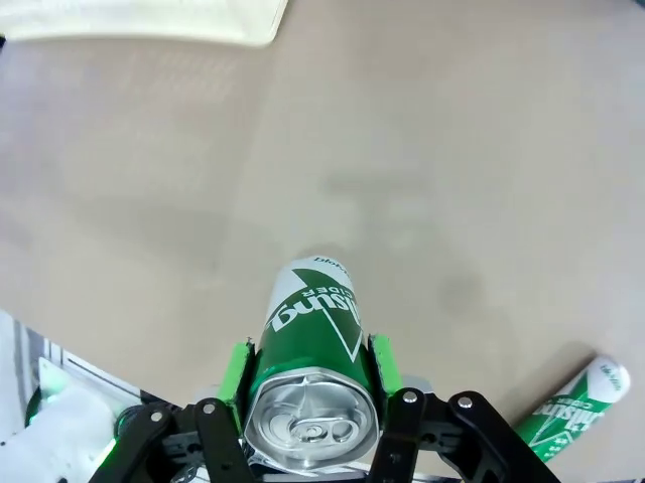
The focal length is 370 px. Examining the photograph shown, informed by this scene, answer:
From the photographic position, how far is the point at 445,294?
290 millimetres

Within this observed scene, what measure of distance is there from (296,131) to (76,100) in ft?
0.798

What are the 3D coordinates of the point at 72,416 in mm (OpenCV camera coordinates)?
(-384, 257, 417)

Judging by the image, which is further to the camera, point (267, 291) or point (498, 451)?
point (267, 291)

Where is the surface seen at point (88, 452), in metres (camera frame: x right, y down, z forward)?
(-0.345, 0.301, 0.391)

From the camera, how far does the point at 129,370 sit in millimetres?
318

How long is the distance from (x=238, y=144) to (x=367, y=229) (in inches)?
5.05

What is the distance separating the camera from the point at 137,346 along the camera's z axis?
1.030 ft

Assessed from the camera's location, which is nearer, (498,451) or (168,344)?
(498,451)

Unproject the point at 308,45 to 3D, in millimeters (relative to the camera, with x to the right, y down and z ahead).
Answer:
(-11, -174, 275)

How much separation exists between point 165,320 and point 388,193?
228 mm

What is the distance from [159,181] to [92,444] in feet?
1.383

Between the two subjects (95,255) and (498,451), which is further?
(95,255)

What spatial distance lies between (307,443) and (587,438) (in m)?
0.397

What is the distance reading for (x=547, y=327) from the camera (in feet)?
0.942

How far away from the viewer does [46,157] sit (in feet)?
0.984

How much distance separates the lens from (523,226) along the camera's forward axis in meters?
0.279

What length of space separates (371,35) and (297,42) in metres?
0.063

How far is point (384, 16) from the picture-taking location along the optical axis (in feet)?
0.878

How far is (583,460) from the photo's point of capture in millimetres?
301

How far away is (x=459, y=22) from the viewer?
26.3cm
